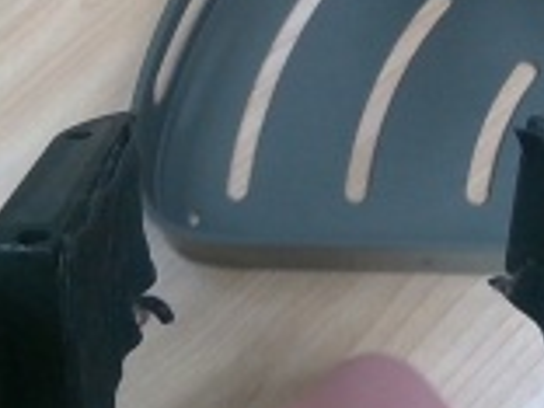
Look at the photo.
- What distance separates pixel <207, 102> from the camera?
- It's about 26.8 centimeters away.
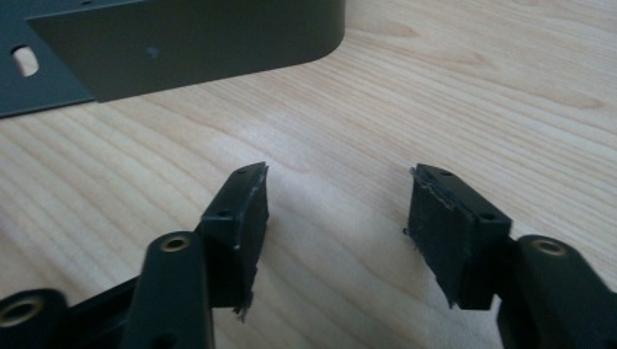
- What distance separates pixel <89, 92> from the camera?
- It's about 13.0 centimeters away.
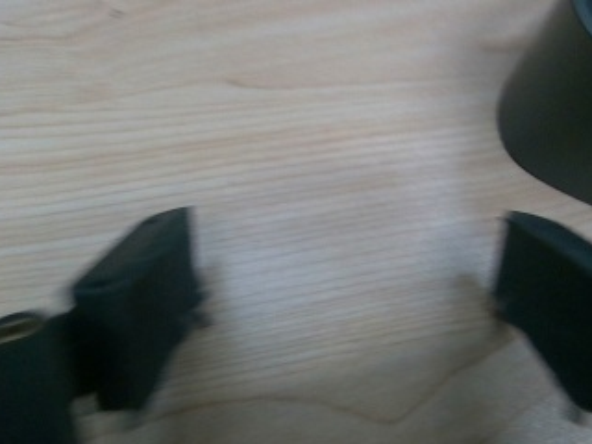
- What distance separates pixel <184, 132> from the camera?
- It's about 12.7 centimeters away.
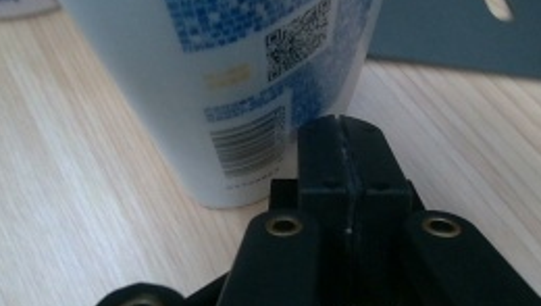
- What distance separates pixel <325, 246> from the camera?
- It's about 7.9 centimeters away.
